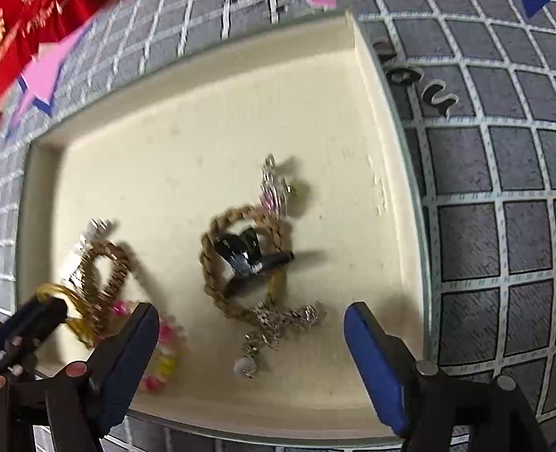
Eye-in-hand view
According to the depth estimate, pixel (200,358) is 16 cm from the camera.
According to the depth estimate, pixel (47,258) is 21 cm from the camera.
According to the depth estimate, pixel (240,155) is 17 cm from the camera.
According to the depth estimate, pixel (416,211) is 11 cm from the camera.
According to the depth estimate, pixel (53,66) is 29 cm from the camera.
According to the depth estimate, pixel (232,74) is 18 cm from the camera.
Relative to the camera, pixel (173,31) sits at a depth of 21 cm.
